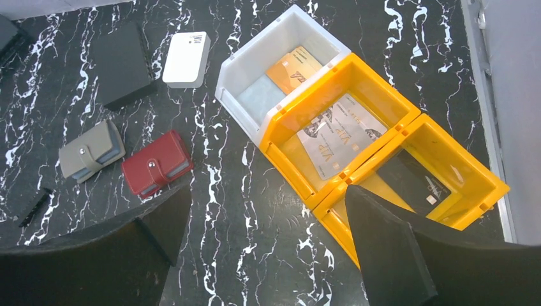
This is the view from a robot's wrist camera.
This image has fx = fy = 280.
Query: how long the grey card holder in real life
Answer in a sentence.
Result: The true length of the grey card holder, not its pixel size, is 4.5 in.
Query: Find the distance between the grey card holder and the camera. Answer in a sentence.
Result: The camera is separated from the grey card holder by 18.6 in.
